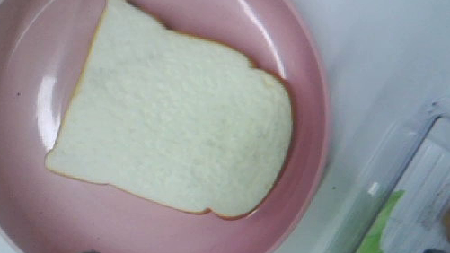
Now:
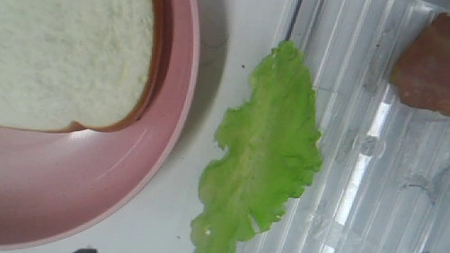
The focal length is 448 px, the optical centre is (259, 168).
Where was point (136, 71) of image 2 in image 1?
[266, 180]
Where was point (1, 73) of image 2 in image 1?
[165, 160]
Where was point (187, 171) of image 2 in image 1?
out of view
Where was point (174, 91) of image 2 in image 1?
[285, 199]
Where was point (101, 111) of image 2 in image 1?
[230, 204]
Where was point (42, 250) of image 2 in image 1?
out of view
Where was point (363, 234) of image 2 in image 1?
out of view
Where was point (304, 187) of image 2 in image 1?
out of view
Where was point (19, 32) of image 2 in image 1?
[190, 135]
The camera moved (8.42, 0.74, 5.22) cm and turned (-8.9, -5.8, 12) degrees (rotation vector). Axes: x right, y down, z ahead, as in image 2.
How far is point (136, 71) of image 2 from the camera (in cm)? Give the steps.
In image 1: (266, 180)
Lens distortion: small
With the camera's turn undone = (266, 180) rotated by (8.9, 5.8, -12) degrees = (307, 104)
Parallax in x = 307 - 136 = 171 px
Pixels from centre = 307 - 259 = 48 px
Depth = (focal length · move right - pixels from centre · move ahead) / parallax = (448 · 8.42 - 48 · 5.22) / 171 = (3772.16 - 250.56) / 171 = 3521.6 / 171 = 20.6 cm
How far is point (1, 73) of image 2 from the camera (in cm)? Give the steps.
In image 1: (165, 160)
Lens distortion: small
With the camera's turn undone = (165, 160) rotated by (8.9, 5.8, -12) degrees = (204, 106)
Parallax in x = 204 - 1 = 203 px
Pixels from centre = 204 - 259 = -55 px
Depth = (focal length · move right - pixels from centre · move ahead) / parallax = (448 · 8.42 - (-55) · 5.22) / 203 = (3772.16 - (-287.1)) / 203 = 4059.26 / 203 = 20.0 cm
